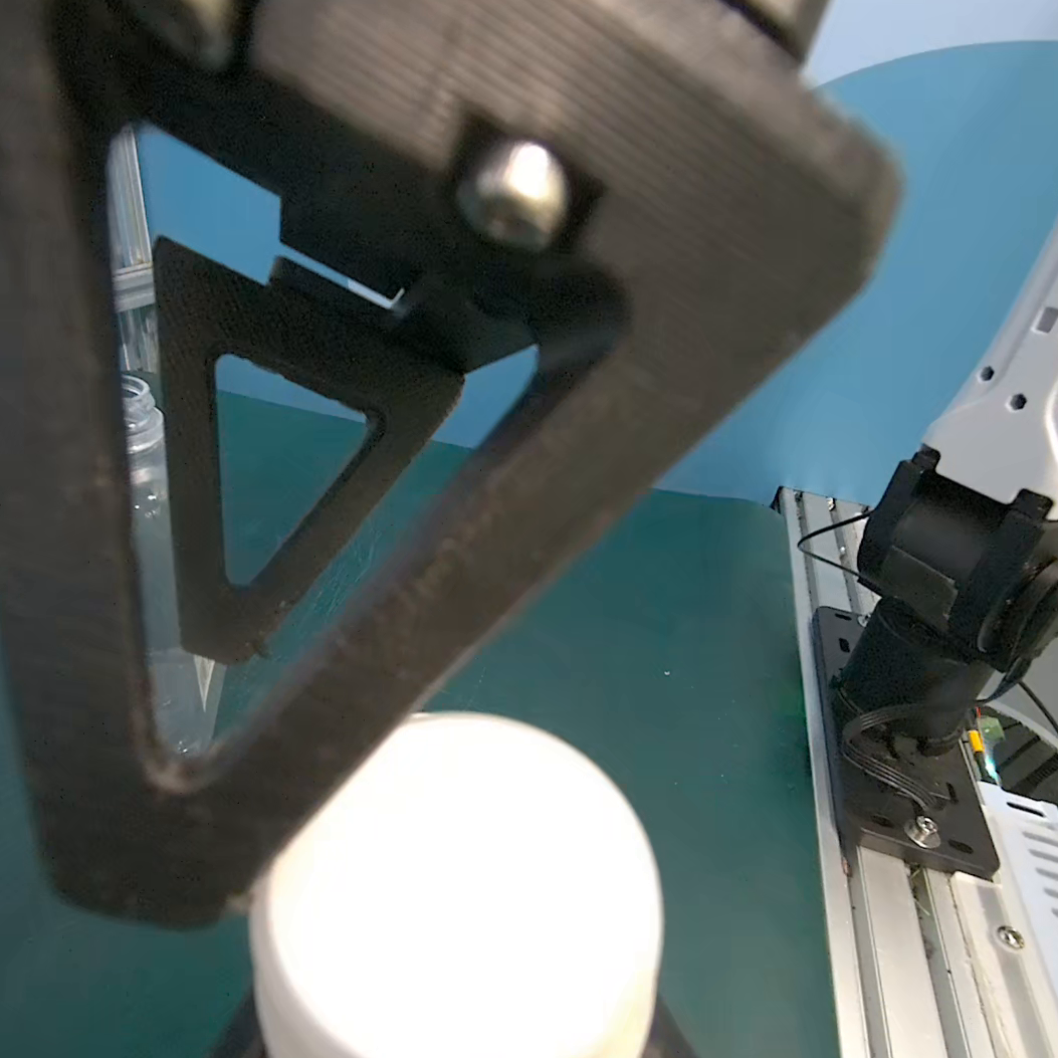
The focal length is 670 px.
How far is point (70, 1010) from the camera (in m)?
0.235
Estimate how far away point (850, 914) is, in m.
0.298
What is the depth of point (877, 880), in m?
0.312
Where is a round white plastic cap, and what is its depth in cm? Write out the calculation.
Location: (457, 908)
Endpoints: (250, 929), (661, 929)
Size in the image = 661 - 250 = 411 px
Physical size ≈ 3.7 cm
Depth = focal length * physical size / size in the image = 670 * 3.7 / 411 = 6.0 cm
